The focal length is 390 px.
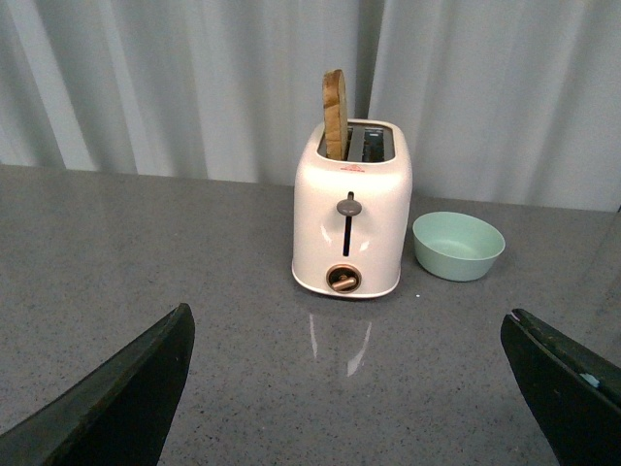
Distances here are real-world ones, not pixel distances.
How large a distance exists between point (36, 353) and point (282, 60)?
0.532 meters

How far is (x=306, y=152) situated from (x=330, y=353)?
0.711ft

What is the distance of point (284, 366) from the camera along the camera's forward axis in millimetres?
380

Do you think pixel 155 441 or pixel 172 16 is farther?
pixel 172 16

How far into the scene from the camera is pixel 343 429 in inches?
12.78

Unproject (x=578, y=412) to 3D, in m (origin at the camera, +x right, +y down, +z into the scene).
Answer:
(0.053, 0.034, 0.076)

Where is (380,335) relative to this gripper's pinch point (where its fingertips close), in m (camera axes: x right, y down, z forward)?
(0.068, 0.083, 0.318)

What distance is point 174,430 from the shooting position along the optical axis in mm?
321

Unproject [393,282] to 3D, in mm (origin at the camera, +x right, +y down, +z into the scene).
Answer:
(97, 50, 451)

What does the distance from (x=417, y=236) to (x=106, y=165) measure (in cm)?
64.7

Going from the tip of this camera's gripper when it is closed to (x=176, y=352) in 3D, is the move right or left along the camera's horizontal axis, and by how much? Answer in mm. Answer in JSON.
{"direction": "left", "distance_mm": 40}

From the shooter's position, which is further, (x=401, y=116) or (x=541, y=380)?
(x=401, y=116)

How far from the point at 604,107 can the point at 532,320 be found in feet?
2.274

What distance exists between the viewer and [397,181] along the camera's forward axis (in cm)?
38.2

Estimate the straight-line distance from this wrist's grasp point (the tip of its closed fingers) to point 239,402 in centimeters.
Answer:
28.3

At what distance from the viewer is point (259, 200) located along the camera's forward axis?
69.9cm

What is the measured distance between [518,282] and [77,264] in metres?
0.591

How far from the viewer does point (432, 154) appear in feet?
2.265

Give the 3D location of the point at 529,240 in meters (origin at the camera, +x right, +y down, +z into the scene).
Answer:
(0.342, 0.003, 0.601)

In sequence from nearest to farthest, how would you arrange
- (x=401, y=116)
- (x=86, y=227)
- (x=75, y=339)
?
1. (x=75, y=339)
2. (x=86, y=227)
3. (x=401, y=116)

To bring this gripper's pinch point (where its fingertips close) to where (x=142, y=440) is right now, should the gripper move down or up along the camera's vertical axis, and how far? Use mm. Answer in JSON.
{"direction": "down", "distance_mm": 19}

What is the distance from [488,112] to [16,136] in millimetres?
901

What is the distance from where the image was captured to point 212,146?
73.3 cm

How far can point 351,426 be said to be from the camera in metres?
0.327

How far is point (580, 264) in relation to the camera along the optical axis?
544 millimetres

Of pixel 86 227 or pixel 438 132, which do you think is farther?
pixel 438 132

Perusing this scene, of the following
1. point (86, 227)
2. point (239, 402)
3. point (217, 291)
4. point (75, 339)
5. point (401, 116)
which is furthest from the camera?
point (401, 116)
